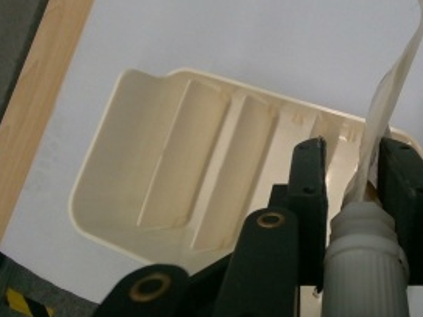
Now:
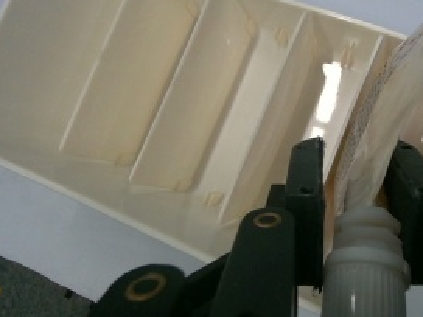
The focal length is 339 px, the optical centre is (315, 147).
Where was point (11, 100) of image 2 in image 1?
[102, 189]
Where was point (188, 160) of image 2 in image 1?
[230, 221]
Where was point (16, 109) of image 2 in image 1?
[105, 195]
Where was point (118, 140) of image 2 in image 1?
[175, 208]
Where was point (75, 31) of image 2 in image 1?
[142, 131]
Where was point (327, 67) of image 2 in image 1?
[335, 140]
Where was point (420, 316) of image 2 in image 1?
out of view
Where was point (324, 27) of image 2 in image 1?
[331, 118]
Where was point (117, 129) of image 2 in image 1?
[174, 200]
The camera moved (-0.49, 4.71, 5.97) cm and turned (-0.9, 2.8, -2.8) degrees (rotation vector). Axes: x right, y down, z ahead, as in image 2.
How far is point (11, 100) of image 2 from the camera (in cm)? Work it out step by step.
Match in image 1: (102, 189)
Lens distortion: small
Corrected for the turn = (102, 189) rotated by (0.9, -2.8, 2.8) degrees = (77, 174)
Shift in y = 174 - 100 = 74 px
Pixels from centre = 174 - 147 = 27 px
Depth = (focal length · move down - pixels from centre · move ahead) / shift = (339 · 4.71 - 27 · 5.97) / 74 = (1596.69 - 161.19) / 74 = 1435.5 / 74 = 19.4 cm
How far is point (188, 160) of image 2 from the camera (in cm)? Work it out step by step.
Match in image 1: (230, 221)
Lens distortion: small
Corrected for the turn = (230, 221) rotated by (0.9, -2.8, 2.8) degrees = (209, 212)
Shift in y = 212 - 160 = 52 px
Pixels from centre = 212 - 147 = 65 px
Depth = (focal length · move down - pixels from centre · move ahead) / shift = (339 · 4.71 - 65 · 5.97) / 52 = (1596.69 - 388.05) / 52 = 1208.64 / 52 = 23.2 cm
